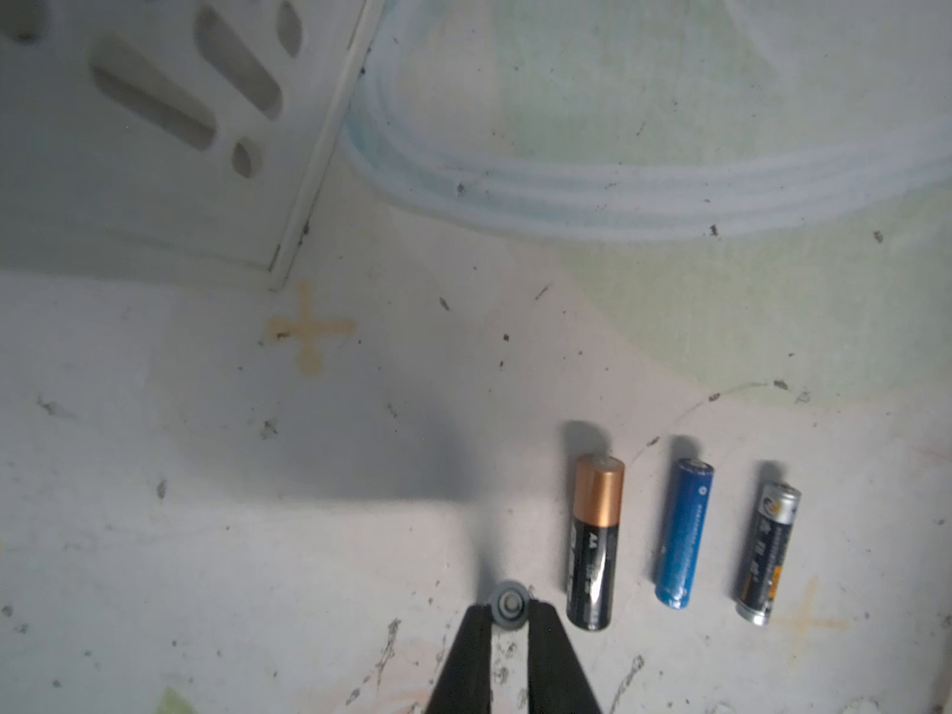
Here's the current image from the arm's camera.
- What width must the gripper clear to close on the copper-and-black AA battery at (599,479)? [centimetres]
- ~1.3 centimetres
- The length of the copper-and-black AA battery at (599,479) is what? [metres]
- ~0.050 metres
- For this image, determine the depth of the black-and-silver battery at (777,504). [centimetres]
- ~12.2 centimetres
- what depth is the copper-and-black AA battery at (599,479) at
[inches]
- ~4.4 inches
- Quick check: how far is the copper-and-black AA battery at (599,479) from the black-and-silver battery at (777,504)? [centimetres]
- ~5.9 centimetres
